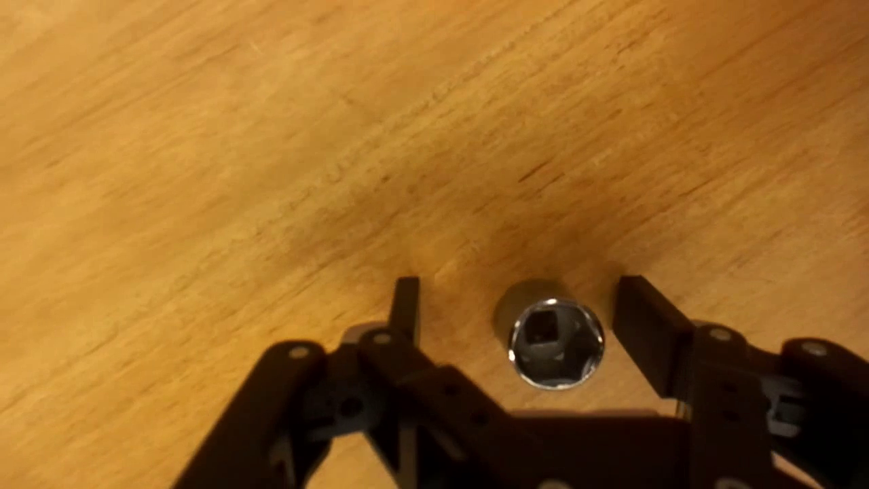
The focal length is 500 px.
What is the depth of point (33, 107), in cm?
14.8
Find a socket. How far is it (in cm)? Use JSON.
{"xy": [557, 343], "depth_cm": 14.6}
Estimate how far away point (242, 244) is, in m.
0.155
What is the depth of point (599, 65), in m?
0.152
